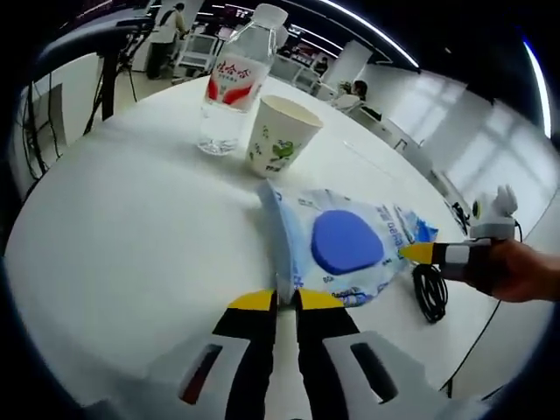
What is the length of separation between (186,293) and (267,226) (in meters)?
0.09

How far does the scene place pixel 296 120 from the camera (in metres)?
0.15

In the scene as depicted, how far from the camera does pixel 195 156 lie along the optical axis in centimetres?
18.5

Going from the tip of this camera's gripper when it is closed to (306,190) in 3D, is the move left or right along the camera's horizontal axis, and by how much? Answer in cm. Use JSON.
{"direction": "right", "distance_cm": 2.9}

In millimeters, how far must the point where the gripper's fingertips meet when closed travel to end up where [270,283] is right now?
15

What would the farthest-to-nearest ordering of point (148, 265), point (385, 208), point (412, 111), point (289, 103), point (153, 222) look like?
point (412, 111), point (385, 208), point (289, 103), point (153, 222), point (148, 265)

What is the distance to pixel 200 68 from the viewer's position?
186.4 centimetres

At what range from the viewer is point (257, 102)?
39.6cm

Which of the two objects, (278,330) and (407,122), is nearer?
(278,330)

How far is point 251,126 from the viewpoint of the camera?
0.29 meters

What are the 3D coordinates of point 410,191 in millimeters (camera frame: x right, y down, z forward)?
(437, -66, 544)

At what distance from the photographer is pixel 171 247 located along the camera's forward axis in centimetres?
11.5

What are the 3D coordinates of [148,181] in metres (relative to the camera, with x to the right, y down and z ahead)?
(-0.128, -0.026, 0.136)

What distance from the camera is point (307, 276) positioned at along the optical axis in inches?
5.63

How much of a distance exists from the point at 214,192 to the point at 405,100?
4.81 m

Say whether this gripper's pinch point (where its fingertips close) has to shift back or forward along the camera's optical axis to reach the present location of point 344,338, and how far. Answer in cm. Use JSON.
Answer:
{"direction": "back", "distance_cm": 6.7}

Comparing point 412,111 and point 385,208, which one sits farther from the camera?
point 412,111

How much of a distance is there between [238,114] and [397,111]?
4.62m

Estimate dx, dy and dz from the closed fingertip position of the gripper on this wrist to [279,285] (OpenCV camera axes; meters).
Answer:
(-0.002, 0.006, 0.006)

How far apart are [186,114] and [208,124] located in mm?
115

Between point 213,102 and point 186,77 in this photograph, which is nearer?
point 213,102

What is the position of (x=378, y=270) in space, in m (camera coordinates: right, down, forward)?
(0.108, 0.072, 0.191)

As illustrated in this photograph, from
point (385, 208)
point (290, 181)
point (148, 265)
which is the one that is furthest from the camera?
point (385, 208)

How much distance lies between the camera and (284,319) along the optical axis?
0.12 metres

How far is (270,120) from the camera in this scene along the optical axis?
0.514ft

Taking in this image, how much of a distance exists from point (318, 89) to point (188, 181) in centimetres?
314.6

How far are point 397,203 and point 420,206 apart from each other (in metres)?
0.21
